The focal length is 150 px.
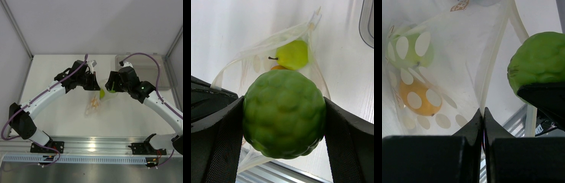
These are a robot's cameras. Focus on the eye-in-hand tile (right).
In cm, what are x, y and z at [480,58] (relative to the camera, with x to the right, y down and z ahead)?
(1.8, -8.6, 37.8)

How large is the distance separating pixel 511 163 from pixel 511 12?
47.0 centimetres

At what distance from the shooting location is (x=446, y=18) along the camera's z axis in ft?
1.07

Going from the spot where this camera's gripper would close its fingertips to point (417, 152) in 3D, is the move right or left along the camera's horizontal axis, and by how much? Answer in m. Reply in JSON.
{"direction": "left", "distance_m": 0.020}

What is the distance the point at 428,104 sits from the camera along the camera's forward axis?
31.8 centimetres

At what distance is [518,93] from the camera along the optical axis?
0.429 feet

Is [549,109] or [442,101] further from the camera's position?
[442,101]

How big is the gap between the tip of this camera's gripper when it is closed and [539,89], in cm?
5.8

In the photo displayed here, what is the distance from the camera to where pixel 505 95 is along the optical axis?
1.456 ft

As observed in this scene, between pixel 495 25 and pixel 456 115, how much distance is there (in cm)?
25.5

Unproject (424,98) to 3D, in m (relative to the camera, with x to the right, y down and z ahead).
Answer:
(-0.101, 0.015, 0.312)

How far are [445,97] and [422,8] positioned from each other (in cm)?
18.7

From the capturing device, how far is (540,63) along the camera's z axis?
0.381 ft

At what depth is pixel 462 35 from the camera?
0.35m

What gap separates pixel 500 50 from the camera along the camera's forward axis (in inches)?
16.25

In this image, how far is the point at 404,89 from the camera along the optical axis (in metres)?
0.30

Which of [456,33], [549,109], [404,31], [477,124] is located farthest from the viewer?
[456,33]

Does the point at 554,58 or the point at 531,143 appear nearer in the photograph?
the point at 531,143

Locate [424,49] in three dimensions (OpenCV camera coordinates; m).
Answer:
(-0.099, -0.086, 0.307)

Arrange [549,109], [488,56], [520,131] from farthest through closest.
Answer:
[520,131] > [488,56] > [549,109]

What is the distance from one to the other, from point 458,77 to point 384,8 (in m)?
0.18

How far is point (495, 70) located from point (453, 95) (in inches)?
5.52

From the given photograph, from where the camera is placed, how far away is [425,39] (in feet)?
1.01

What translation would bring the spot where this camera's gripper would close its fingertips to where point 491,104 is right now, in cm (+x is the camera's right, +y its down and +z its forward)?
(4.3, 1.9, 27.2)

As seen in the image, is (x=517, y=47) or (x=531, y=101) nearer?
(x=531, y=101)

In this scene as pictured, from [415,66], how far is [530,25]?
1.219 ft

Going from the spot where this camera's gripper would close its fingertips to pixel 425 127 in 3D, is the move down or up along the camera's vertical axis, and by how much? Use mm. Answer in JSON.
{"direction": "down", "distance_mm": 62}
